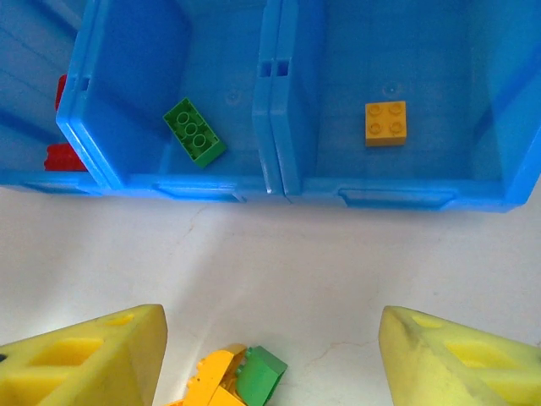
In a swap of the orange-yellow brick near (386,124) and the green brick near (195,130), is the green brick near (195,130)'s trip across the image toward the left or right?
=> right
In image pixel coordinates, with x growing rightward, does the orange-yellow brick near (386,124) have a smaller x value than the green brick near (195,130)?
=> no
